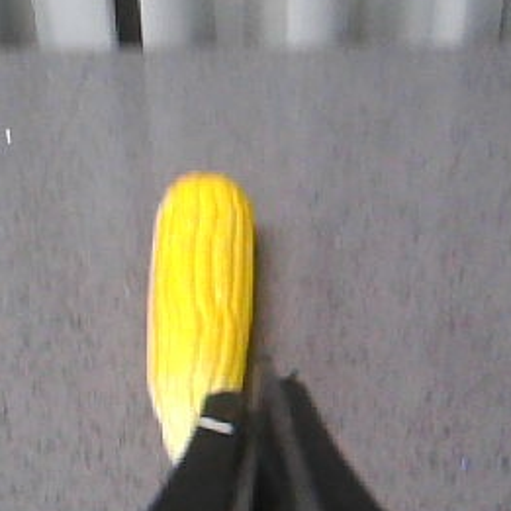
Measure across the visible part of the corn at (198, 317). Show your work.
Actual span ≈ 4.5 cm
Edge pixels: (148, 315), (248, 319)
Span in pixels = √((248 − 148)² + (319 − 315)²) = 100 px
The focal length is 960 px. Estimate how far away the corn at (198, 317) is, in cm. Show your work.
Depth = focal length × actual span ÷ span in pixels = 960 × 4.5 ÷ 100 = 43.2 cm
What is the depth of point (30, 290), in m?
0.504
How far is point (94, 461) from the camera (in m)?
0.411
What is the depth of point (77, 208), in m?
0.566
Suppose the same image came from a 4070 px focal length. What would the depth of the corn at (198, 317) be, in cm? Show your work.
Depth = focal length × actual span ÷ span in pixels = 4070 × 4.5 ÷ 100 = 183.2 cm
